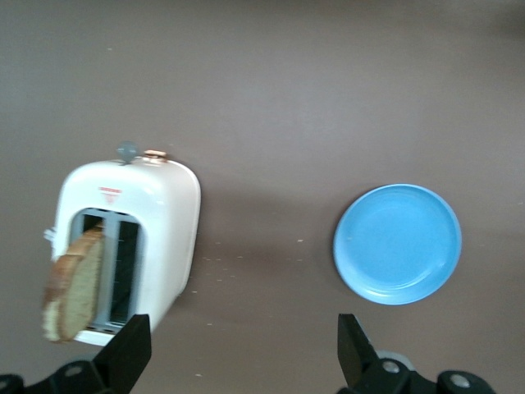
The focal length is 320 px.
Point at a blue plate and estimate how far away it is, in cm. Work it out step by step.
Pixel: (398, 237)
Endpoints: (334, 244), (460, 244)
Size in pixels = 460 - 334 = 126 px
Actual size ≈ 19.9 cm
Distance from the camera = focal length × actual size / size in pixels = 320 × 19.9 / 126 = 50.5 cm
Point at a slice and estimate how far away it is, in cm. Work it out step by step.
Pixel: (71, 289)
Endpoints: (65, 341), (77, 239)
Size in pixels = √((77 - 65)² + (341 - 239)²) = 103 px
Actual size ≈ 10.4 cm
Distance from the camera = focal length × actual size / size in pixels = 320 × 10.4 / 103 = 32.3 cm
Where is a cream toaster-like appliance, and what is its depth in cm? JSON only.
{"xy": [144, 197], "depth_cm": 35.0}
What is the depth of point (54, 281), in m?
0.30
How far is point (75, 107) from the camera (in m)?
0.49
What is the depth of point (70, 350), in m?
0.56
